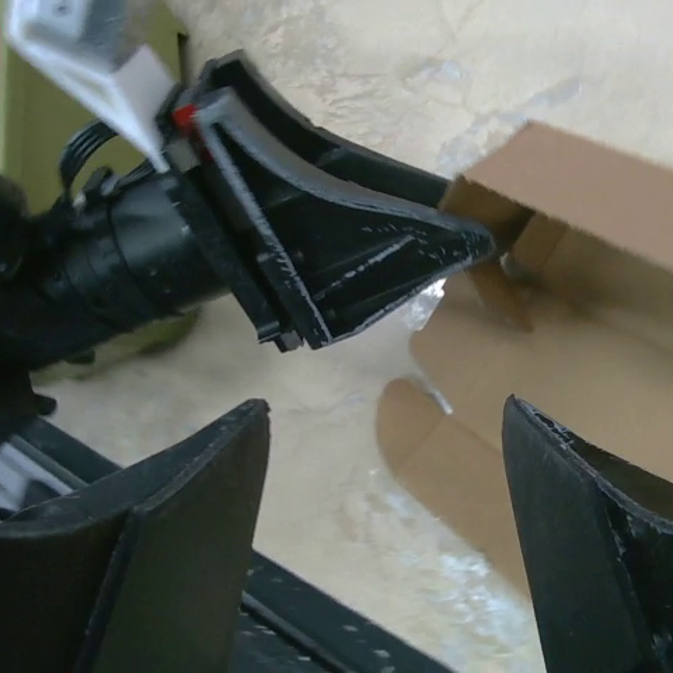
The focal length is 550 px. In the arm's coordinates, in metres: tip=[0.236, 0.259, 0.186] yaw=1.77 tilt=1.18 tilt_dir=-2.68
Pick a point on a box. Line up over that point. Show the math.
Box: pixel (652, 311)
Going straight down, the gripper lands at: (555, 443)
Gap right in the image ~ 0.053 m
Gap up in the image ~ 0.063 m
Image right, in the arm's axes = (cos(yaw), sin(yaw)) = (cos(1.77), sin(1.77)) = (-0.198, 0.980)
Image up, in the arm's axes = (-sin(yaw), cos(yaw)) = (-0.980, -0.198)
Move = gap right * image right + gap up * image up = 0.053 * (-0.198, 0.980) + 0.063 * (-0.980, -0.198) = (-0.072, 0.039) m
New position = tip + move = (0.236, 0.259) + (-0.072, 0.039) = (0.164, 0.298) m
Length of the move = sqrt((-0.072)**2 + 0.039**2) = 0.082 m
Lined up already (within 0.02 m)? 0.082 >= 0.02, so no
